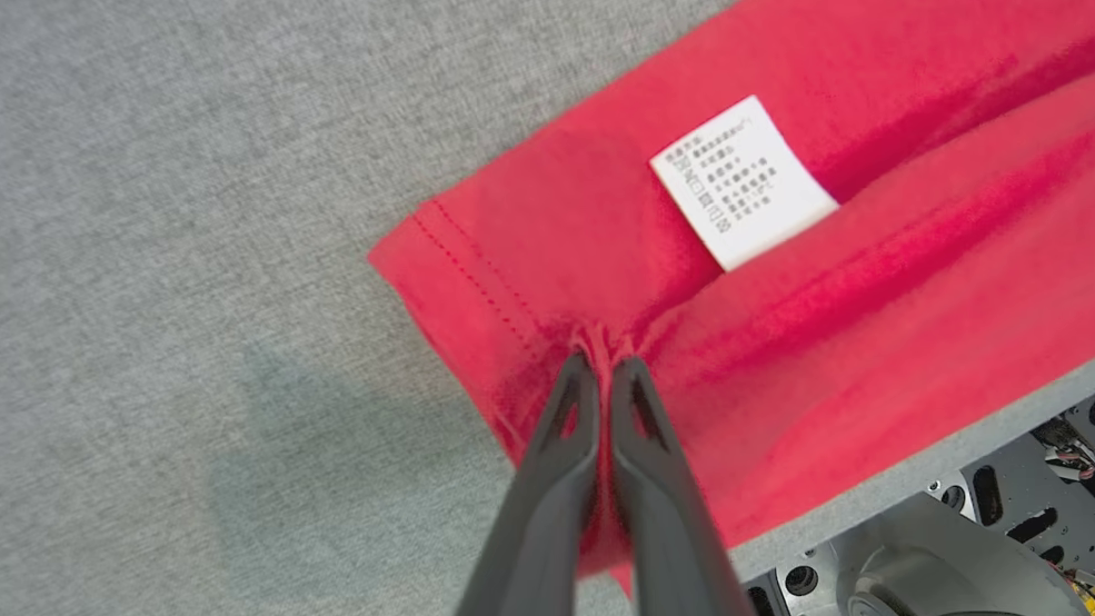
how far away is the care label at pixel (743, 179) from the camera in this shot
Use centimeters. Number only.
12.9

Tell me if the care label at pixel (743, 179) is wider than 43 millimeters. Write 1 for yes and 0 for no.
0

